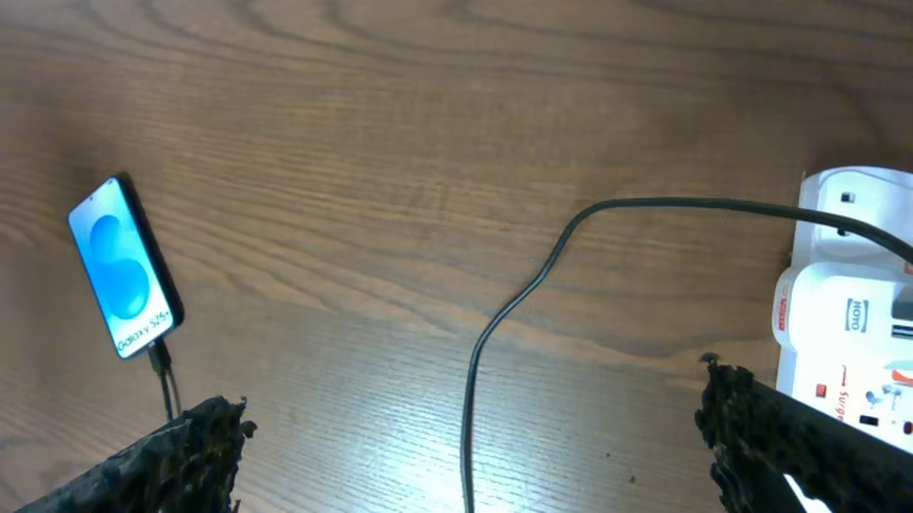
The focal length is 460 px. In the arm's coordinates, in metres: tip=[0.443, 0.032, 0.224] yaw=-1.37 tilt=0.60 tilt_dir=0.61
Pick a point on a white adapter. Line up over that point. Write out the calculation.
White adapter: pixel (842, 321)
Spot straight below the gripper: (542, 342)
Offset right in the picture: about 0.148 m
Offset up in the picture: about 0.018 m
Picture right, in the arm's axes = (cos(yaw), sin(yaw)) = (cos(-1.37), sin(-1.37)) = (0.199, -0.980)
Picture up, in the arm's axes = (-sin(yaw), cos(yaw)) = (0.980, 0.199)
Move = offset right * picture right + offset up * picture up = 0.148 * (0.199, -0.980) + 0.018 * (0.980, 0.199) = (0.047, -0.141) m
Goal = tip + move = (0.443, 0.032) + (0.047, -0.141) = (0.490, -0.109) m
Length of the move = sqrt(0.047^2 + (-0.141)^2) = 0.149 m
Already lined up (within 0.02 m)? 0.149 >= 0.02, so no
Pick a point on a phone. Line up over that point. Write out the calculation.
Phone: pixel (134, 289)
Spot straight below the gripper: (542, 342)
Offset right in the picture: about -0.353 m
Offset up in the picture: about 0.036 m
Picture right, in the arm's axes = (cos(yaw), sin(yaw)) = (cos(-1.37), sin(-1.37)) = (0.199, -0.980)
Picture up, in the arm's axes = (-sin(yaw), cos(yaw)) = (0.980, 0.199)
Move = offset right * picture right + offset up * picture up = -0.353 * (0.199, -0.980) + 0.036 * (0.980, 0.199) = (-0.035, 0.353) m
Goal = tip + move = (0.443, 0.032) + (-0.035, 0.353) = (0.408, 0.385) m
Length of the move = sqrt((-0.035)^2 + 0.353^2) = 0.355 m
Already lined up (within 0.02 m)? 0.355 >= 0.02, so no
